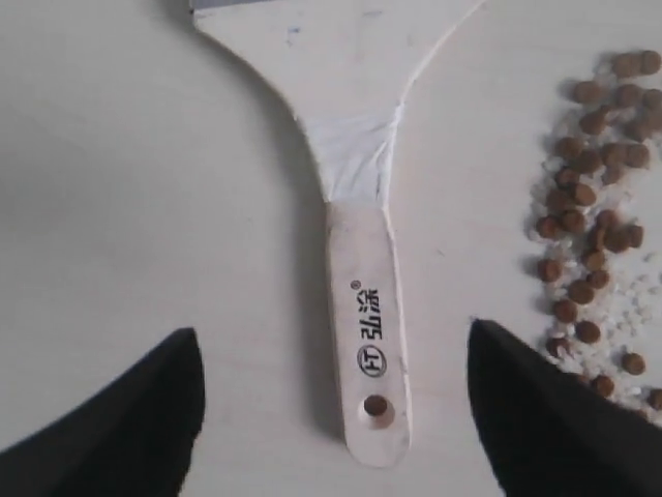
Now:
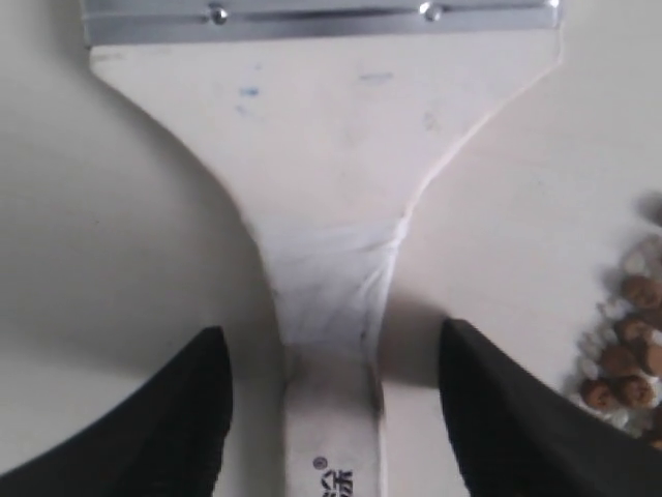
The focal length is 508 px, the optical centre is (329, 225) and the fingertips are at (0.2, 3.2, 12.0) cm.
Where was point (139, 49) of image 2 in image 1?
[224, 9]
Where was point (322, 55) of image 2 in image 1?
[337, 3]
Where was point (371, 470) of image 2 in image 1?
[391, 289]
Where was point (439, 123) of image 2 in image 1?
[414, 39]
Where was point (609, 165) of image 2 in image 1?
[538, 63]
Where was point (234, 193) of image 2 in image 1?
[287, 98]
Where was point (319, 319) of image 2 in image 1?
[348, 180]
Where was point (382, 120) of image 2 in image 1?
[378, 42]
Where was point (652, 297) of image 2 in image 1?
[575, 151]
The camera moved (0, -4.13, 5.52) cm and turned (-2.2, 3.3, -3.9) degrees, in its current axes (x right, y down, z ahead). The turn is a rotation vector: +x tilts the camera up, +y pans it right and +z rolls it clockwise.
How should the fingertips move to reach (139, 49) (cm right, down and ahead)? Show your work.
In image 1: (224, 9)
Lens distortion: small
With the camera's turn undone = (224, 9) rotated by (2.2, -3.3, 3.9) degrees = (207, -25)
Parallax in y = -25 - 49 = -74 px
Pixels from centre = -25 - 225 = -250 px
Depth = (focal length * move down - pixels from centre * move ahead) / parallax = (508 * (-4.13) - (-250) * 5.52) / (-74) = (-2098.04 - (-1380)) / (-74) = -718.04 / (-74) = 9.7 cm
Right of the camera = (x - centre x) * depth / focal length = (139 - 329) * 9.7 / 508 = -3.6 cm
Down from the camera = (y - centre y) * depth / focal length = (49 - 225) * 9.7 / 508 = -3.4 cm
Offset = (right, down, depth) - fingertips = (-3.6, -3.4, 9.7) - (0.2, 3.2, 12.0) = (-3.8, -6.6, -2.3) cm
Is that point where the fingertips would close? no
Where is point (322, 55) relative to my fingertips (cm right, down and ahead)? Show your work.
In image 1: (337, 3)
Lens distortion: small
With the camera's turn undone = (337, 3) rotated by (2.2, -3.3, 3.9) degrees = (324, -21)
Parallax in y = -21 - 55 = -76 px
Pixels from centre = -21 - 225 = -246 px
Depth = (focal length * move down - pixels from centre * move ahead) / parallax = (508 * (-4.13) - (-246) * 5.52) / (-76) = (-2098.04 - (-1357.92)) / (-76) = -740.12 / (-76) = 9.7 cm
Right of the camera = (x - centre x) * depth / focal length = (322 - 329) * 9.7 / 508 = -0.1 cm
Down from the camera = (y - centre y) * depth / focal length = (55 - 225) * 9.7 / 508 = -3.2 cm
Offset = (right, down, depth) - fingertips = (-0.1, -3.2, 9.7) - (0.2, 3.2, 12.0) = (-0.3, -6.4, -2.3) cm
Is that point where the fingertips would close? no
